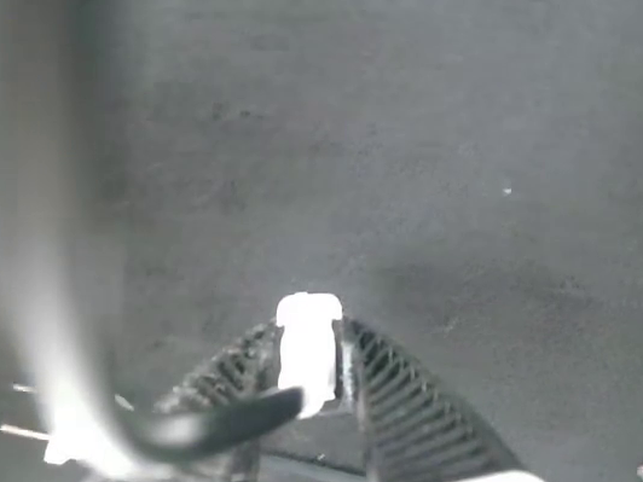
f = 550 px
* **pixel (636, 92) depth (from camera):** 6.3 inches
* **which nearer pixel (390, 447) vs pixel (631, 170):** pixel (390, 447)
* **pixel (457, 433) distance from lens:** 3.5 inches
